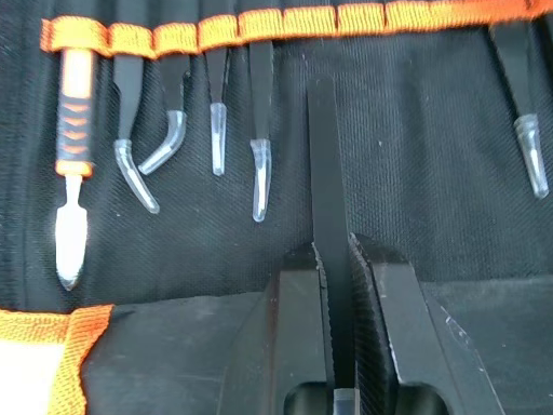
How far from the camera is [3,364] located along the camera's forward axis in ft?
0.342

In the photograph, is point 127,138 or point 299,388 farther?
point 127,138

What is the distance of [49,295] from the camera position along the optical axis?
113 millimetres

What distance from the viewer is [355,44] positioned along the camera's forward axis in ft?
0.428

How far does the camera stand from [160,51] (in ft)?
0.425

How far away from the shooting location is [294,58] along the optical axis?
0.131 metres

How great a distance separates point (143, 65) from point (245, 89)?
0.032m

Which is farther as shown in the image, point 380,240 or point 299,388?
point 380,240

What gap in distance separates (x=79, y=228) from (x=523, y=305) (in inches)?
4.69

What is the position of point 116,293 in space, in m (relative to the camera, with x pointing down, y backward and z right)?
(0.023, -0.114, -0.042)

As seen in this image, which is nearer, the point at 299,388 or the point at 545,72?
the point at 299,388

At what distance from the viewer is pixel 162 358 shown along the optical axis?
0.102 meters

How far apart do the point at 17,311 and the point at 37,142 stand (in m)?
0.047

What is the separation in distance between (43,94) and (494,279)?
0.138 meters

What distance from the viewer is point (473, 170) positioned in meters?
0.118

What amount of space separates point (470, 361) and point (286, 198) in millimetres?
67

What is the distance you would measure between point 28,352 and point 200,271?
4.5cm

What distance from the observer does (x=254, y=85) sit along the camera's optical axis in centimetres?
12.6

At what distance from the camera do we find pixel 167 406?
0.322 feet

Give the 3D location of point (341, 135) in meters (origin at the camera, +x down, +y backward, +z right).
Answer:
(-0.020, -0.120, 0.019)

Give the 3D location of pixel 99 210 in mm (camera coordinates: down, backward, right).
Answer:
(1, -120, -49)
